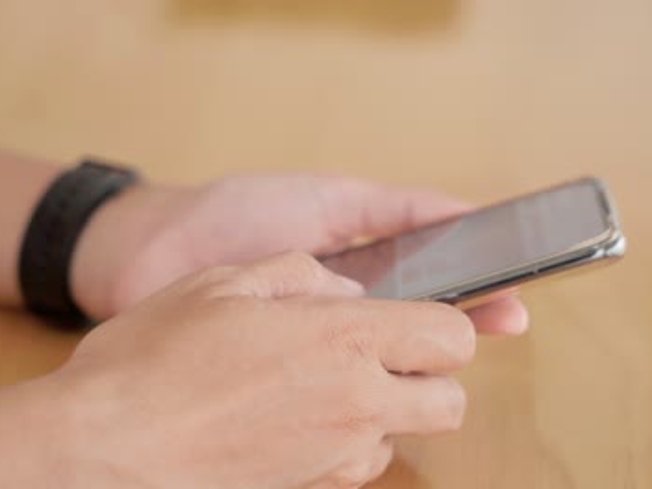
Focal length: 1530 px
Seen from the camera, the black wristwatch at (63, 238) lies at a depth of 0.647 m.
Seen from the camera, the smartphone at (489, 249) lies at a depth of 0.589 m.
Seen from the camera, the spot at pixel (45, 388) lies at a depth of 0.516 m.
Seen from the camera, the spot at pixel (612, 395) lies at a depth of 0.592 m.
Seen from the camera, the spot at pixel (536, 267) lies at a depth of 0.568 m.
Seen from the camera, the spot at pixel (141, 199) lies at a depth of 0.658 m.
